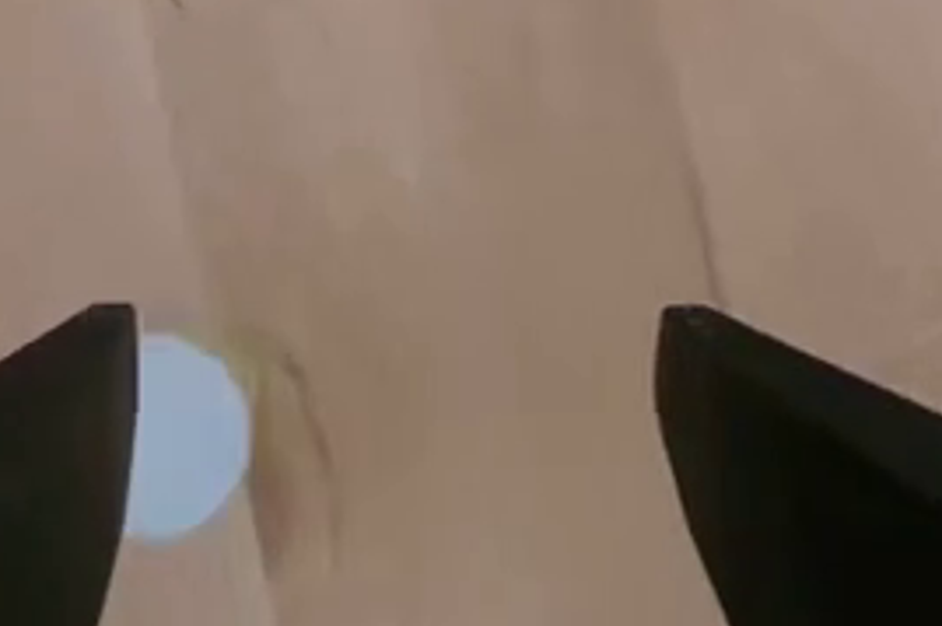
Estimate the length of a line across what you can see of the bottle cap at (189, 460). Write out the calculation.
True size ≈ 2.4 cm
Edges: (183, 536), (200, 348)
Size in the image = √((200 − 183)² + (536 − 348)²) = 189 px
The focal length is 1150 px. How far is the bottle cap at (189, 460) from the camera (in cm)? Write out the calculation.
Depth = focal length × true size / size in the image = 1150 × 2.4 / 189 = 14.6 cm
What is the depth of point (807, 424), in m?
0.081
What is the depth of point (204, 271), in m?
0.212
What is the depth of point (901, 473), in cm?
7.2
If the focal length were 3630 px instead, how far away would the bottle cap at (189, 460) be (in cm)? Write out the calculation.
Depth = focal length × true size / size in the image = 3630 × 2.4 / 189 = 46.1 cm
